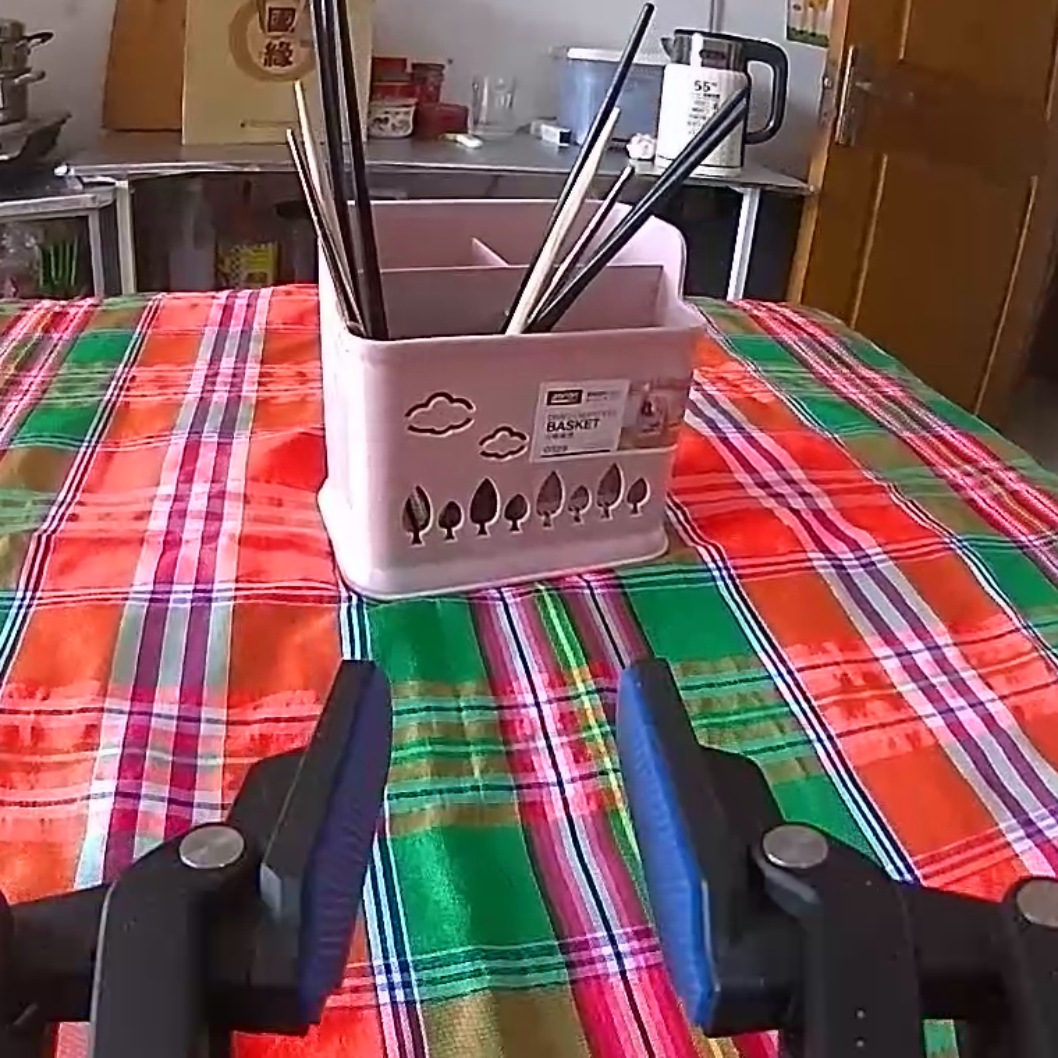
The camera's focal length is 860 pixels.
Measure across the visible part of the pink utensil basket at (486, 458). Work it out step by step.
True size ≈ 17.3 cm
Edge pixels: (509, 580), (512, 200)
Apparent size = √((512 - 509)² + (580 - 200)²) = 380 px
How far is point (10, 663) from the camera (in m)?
0.273
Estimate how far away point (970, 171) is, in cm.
149.6
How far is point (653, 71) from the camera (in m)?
1.410
